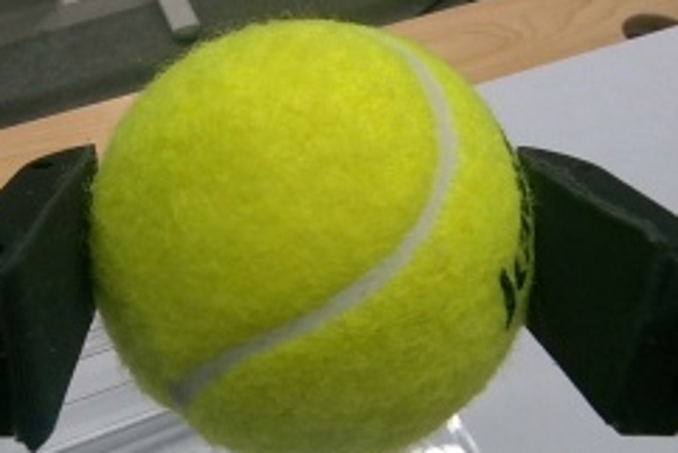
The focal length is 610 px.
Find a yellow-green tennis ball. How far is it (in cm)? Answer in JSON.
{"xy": [310, 220], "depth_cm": 7.8}
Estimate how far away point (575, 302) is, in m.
0.092
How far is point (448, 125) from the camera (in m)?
0.086
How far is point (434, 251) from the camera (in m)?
0.079
